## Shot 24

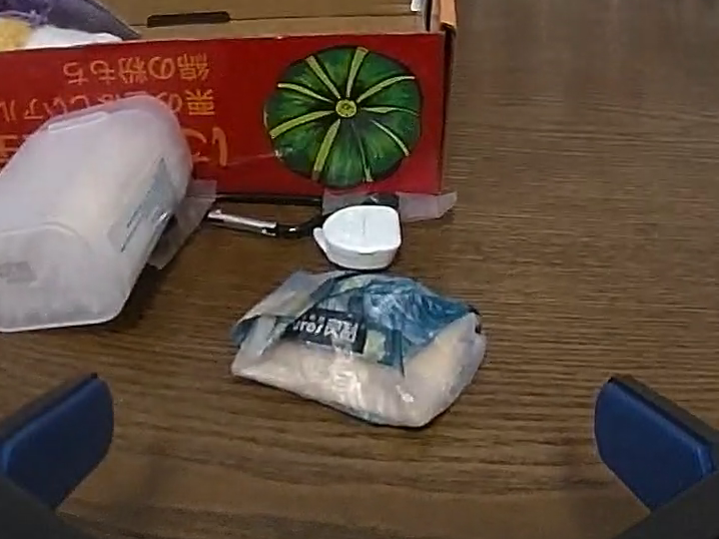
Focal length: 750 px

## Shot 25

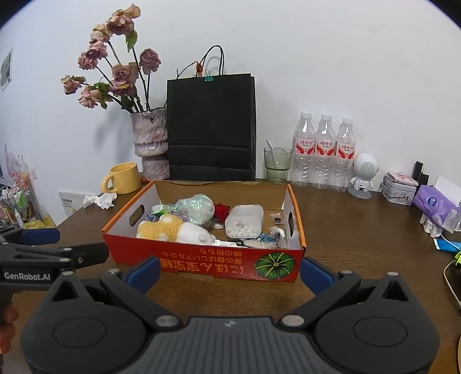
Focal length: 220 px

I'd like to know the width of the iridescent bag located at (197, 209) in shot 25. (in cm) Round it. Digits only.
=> 7
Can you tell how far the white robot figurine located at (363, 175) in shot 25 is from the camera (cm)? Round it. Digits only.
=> 55
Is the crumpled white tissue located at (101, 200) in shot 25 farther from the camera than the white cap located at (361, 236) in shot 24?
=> Yep
